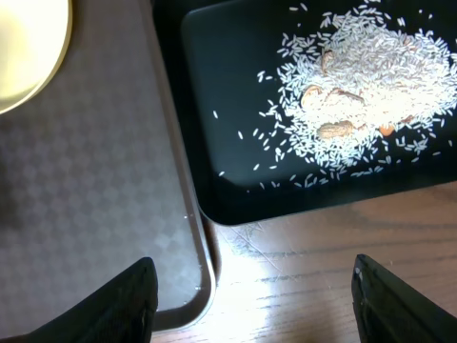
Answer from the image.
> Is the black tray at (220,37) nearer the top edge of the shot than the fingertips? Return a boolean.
true
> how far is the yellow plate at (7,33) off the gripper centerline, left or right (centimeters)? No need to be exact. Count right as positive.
-21
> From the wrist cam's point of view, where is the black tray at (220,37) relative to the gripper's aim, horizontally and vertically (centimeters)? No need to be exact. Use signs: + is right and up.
-2, 6
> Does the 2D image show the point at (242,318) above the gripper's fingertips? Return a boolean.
false
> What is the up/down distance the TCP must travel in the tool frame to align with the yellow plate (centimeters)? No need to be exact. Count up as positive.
7
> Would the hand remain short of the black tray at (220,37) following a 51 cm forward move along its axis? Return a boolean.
false
